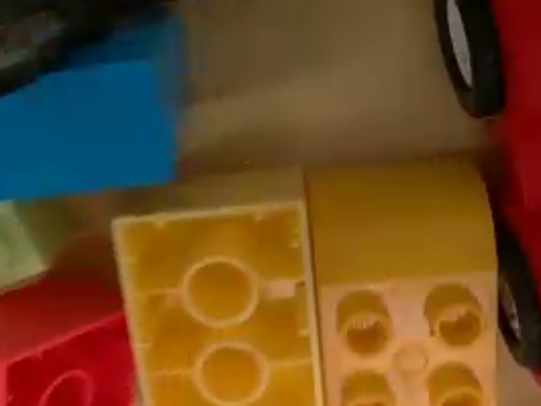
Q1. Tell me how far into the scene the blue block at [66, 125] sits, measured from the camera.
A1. About 12.0 cm.

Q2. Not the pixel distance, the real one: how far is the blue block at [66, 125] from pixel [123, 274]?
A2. About 3.0 cm.

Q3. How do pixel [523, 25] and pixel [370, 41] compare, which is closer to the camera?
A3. Pixel [523, 25].

